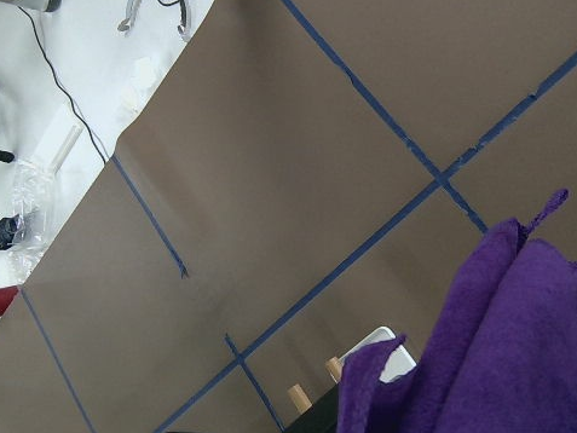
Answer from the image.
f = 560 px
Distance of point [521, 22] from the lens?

56.3 cm.

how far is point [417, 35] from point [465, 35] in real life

5.4 cm.

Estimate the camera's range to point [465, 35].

59.7 cm.

